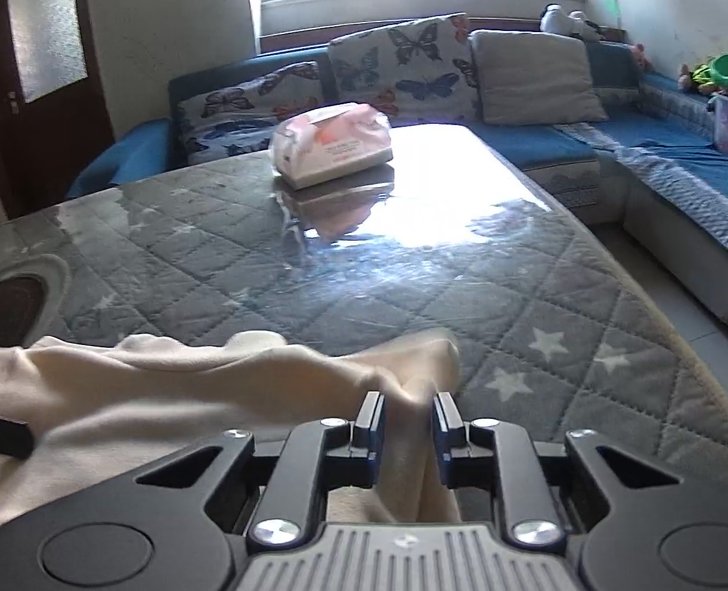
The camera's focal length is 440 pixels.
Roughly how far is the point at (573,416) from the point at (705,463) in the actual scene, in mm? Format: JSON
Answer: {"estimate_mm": 73}
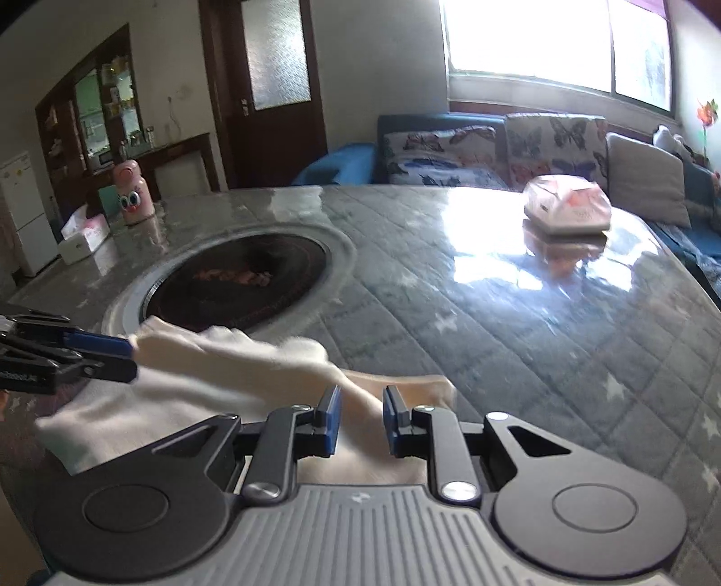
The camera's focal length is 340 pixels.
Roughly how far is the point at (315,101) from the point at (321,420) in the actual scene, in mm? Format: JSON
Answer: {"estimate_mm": 2258}
